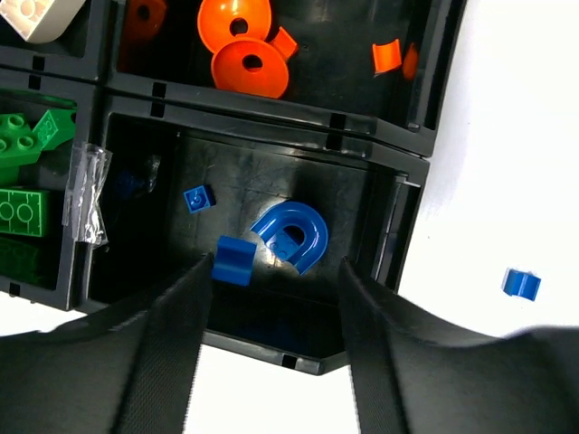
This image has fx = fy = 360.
[request] Straight-line from the fingertips, is the tiny blue brick seen at (521, 284) at most 3.3 inches away? Answer in JSON.
[reply] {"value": false}
[request] Keeping the blue lego seen at (302, 248) still, would the gripper need to go left to be in line with it? Answer in JSON.
[reply] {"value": false}
